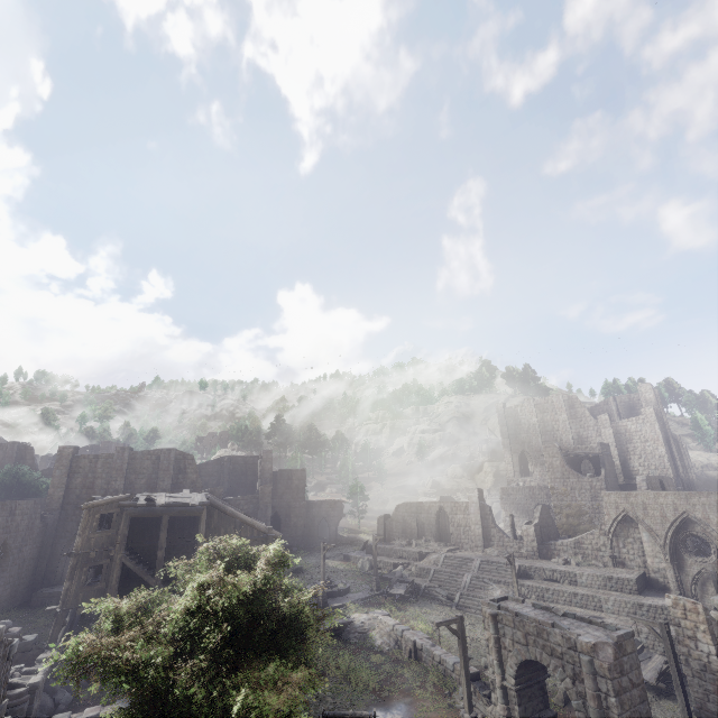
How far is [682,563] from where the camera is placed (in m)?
26.9

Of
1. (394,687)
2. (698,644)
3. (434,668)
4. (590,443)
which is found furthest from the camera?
(590,443)

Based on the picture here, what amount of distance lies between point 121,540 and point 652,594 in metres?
36.7

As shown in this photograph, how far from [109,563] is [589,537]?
121 ft

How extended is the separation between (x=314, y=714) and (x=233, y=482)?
107 feet

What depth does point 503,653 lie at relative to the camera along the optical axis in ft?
55.3

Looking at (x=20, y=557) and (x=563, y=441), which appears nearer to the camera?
(x=20, y=557)

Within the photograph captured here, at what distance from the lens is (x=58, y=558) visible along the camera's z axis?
107 feet

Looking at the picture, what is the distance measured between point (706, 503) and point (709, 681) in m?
17.1

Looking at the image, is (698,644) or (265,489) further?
(265,489)

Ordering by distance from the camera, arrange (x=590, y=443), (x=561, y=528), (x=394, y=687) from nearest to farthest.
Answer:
1. (x=394, y=687)
2. (x=561, y=528)
3. (x=590, y=443)

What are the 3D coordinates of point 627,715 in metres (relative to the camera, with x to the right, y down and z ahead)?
(9.62, 12.76, 12.86)

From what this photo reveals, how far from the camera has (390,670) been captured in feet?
68.1

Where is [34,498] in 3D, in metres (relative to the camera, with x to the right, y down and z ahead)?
(-37.46, 16.11, 41.41)

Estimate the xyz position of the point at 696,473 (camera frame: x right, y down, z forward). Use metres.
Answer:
(57.90, 19.75, 61.66)

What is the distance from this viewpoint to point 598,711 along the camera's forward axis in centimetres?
1305

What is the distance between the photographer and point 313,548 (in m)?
49.9

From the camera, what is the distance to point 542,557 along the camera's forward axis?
33.9 meters

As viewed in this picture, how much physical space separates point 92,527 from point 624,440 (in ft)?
188

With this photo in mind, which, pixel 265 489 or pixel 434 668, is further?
pixel 265 489

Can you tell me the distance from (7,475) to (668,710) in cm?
6343

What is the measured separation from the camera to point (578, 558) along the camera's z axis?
31797 mm

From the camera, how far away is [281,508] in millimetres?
50750
